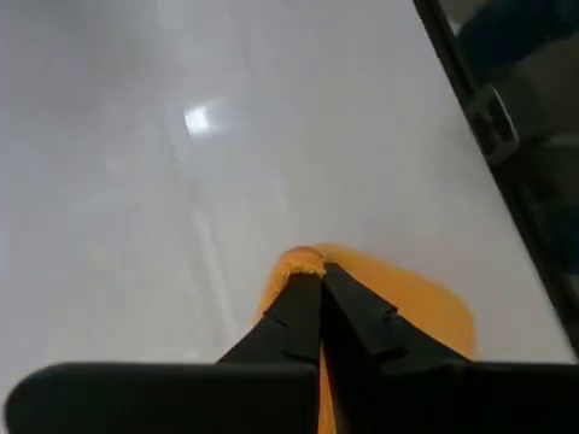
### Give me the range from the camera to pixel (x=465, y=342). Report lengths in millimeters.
275 mm.

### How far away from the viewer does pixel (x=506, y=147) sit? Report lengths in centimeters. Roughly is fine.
28 cm.

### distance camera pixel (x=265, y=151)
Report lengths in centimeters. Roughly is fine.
33 cm.

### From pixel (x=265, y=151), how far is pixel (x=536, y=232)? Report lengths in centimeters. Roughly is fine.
21 cm.

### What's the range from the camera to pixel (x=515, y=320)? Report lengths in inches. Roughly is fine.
11 in.

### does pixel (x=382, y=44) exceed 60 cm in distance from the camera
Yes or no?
No.

